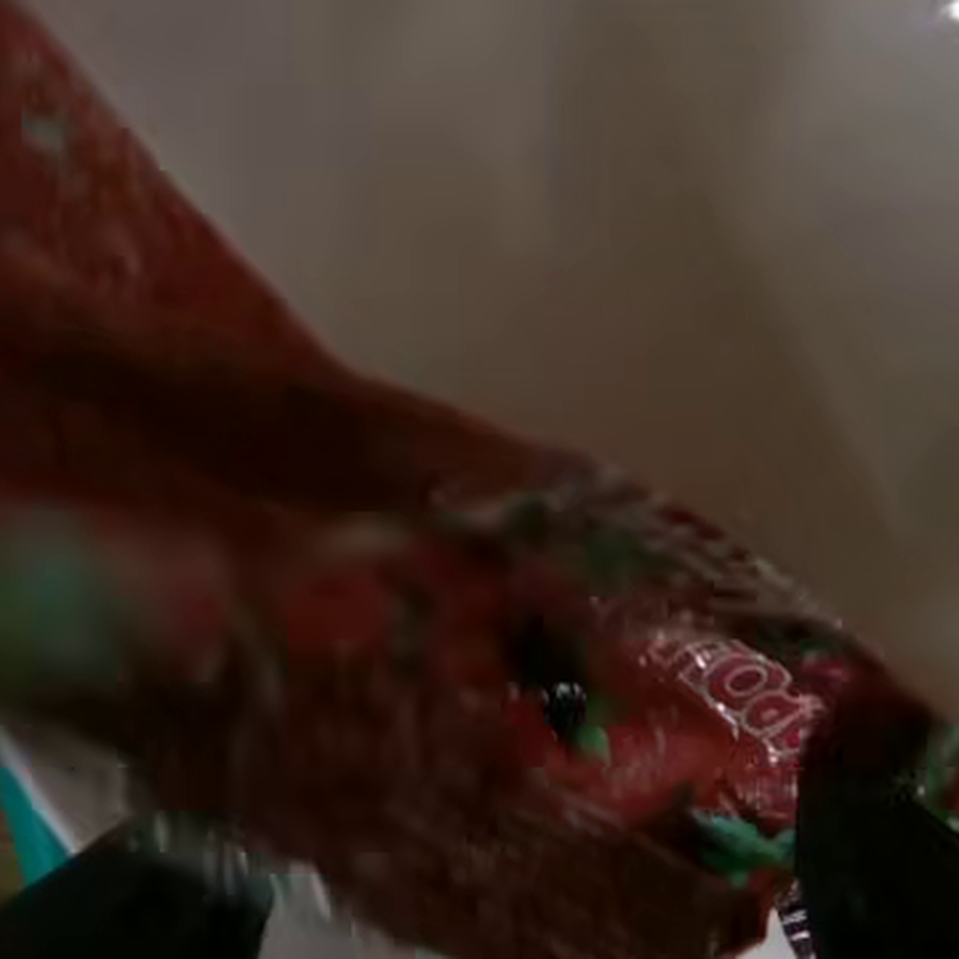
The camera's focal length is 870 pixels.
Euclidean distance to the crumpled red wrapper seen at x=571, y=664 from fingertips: 17 millimeters
